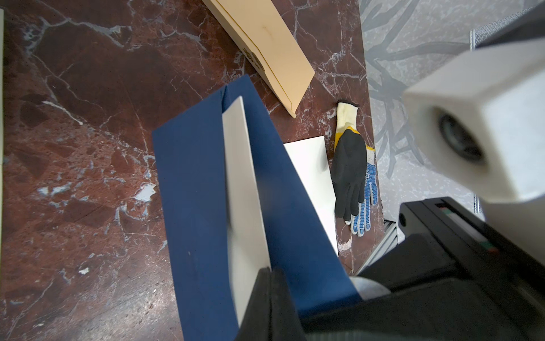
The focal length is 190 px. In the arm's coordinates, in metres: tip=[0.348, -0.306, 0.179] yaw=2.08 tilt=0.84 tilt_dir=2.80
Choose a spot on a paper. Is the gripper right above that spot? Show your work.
Paper: at (307, 154)
Going straight down, the gripper lands at: (271, 277)
Offset right in the picture ≈ 0.223 m
Offset up in the picture ≈ 0.089 m
Picture right, in the arm's axes = (cos(yaw), sin(yaw)) = (cos(2.08), sin(2.08)) = (-0.487, 0.873)
Picture up, in the arm's axes = (-sin(yaw), cos(yaw)) = (-0.873, -0.487)
Move = offset right × picture right + offset up × picture up = 0.223 × (-0.487, 0.873) + 0.089 × (-0.873, -0.487) = (-0.186, 0.151) m
Goal = tip + move = (0.348, -0.306) + (-0.186, 0.151) = (0.162, -0.155) m
Distance to move = √((-0.186)² + 0.151²) = 0.240 m
Lined up (within 0.02 m)? 0.240 ≥ 0.02, so no
